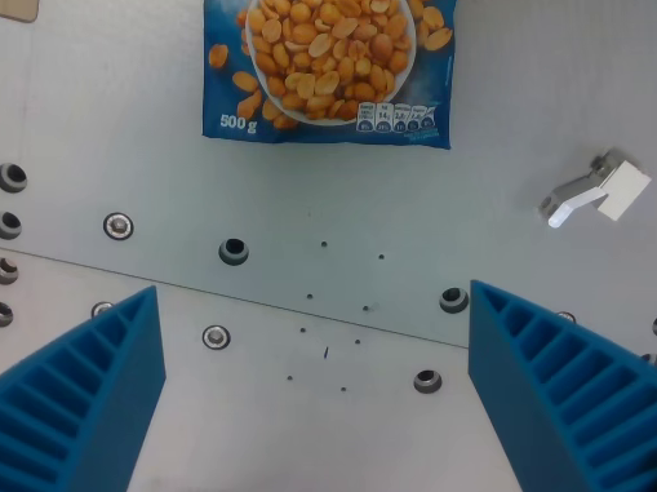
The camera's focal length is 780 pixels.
1. Is the spot at (1, 328) less than 20 cm out from the lens? Reply YES or NO.
NO
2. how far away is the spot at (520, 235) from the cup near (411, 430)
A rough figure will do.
I don't see the cup anywhere in the frame.
3. What's the depth of the spot at (582, 310) in this frame? A rough figure will do.
About 43 cm.
4. Determine whether the table near (278, 304) is positioned at a distance of less than 90 cm from the camera. Reply YES or NO.
YES
